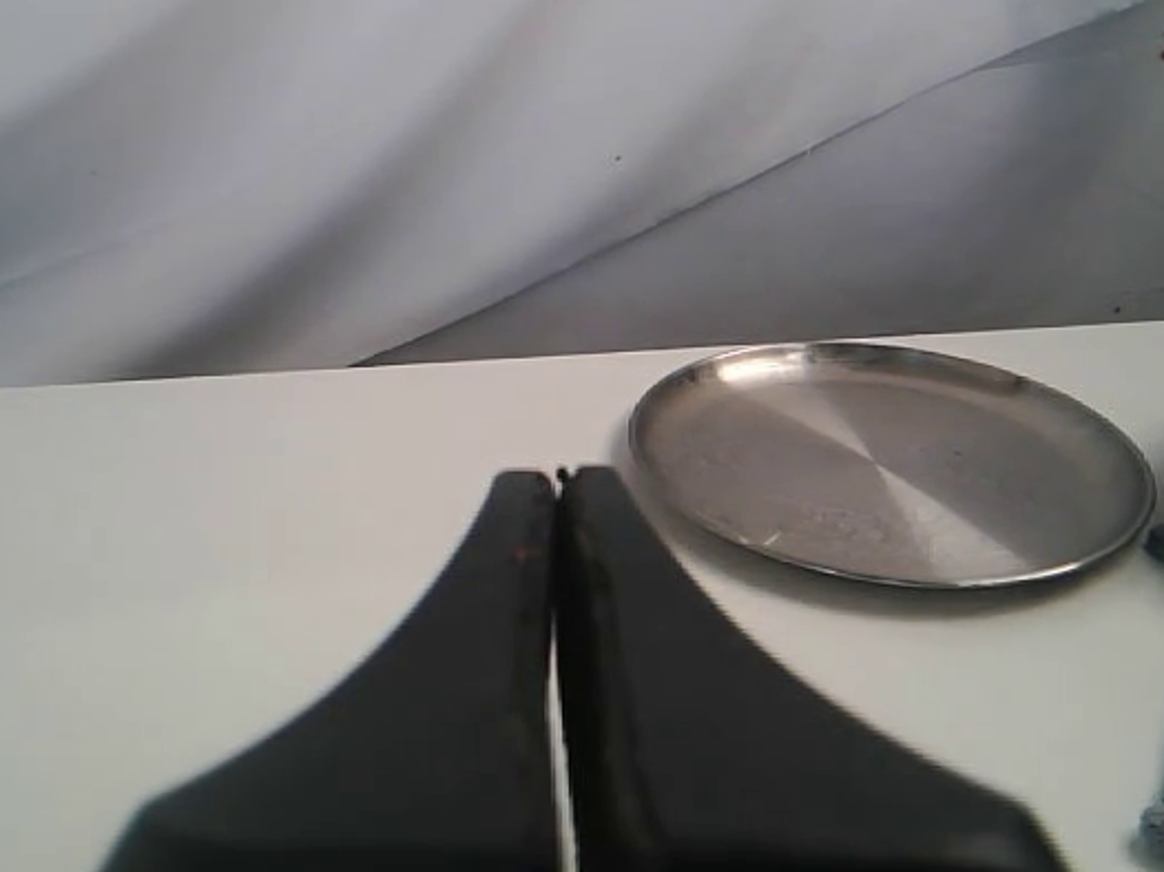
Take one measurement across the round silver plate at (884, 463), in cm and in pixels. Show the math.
Actual size ≈ 19.6 cm
Edges: (627, 421), (1150, 508)
Size in pixels = √((1150 - 627)² + (508 - 421)²) = 530 px
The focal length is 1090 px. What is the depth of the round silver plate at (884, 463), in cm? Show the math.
Distance = focal length · actual size / size in pixels = 1090 · 19.6 / 530 = 40.3 cm
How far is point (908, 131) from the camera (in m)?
0.738
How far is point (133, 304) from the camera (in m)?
0.693
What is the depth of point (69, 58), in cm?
62.3
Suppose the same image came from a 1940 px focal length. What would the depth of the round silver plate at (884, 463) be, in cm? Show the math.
Distance = focal length · actual size / size in pixels = 1940 · 19.6 / 530 = 71.7 cm
